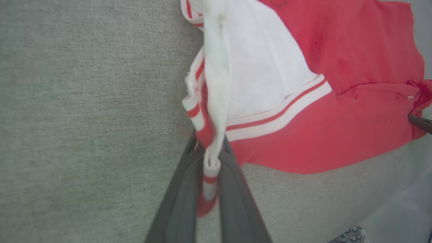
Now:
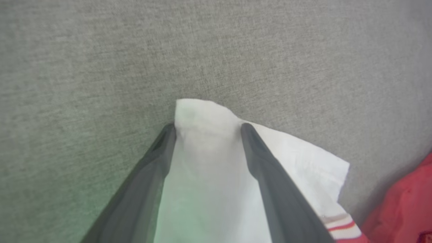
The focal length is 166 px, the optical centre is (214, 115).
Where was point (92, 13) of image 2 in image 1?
out of view
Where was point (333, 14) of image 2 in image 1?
out of view
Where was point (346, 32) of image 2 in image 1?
out of view
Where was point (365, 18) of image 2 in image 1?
out of view
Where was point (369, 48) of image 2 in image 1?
out of view
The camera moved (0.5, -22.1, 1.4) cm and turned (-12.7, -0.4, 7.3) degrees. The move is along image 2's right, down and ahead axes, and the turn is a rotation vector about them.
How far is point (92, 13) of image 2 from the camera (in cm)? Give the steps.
Match in image 1: out of view, so can't triangulate
Depth by eye ≈ 8.6 cm
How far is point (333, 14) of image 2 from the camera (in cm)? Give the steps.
Match in image 1: out of view, so can't triangulate
Depth by eye ≈ 13.3 cm
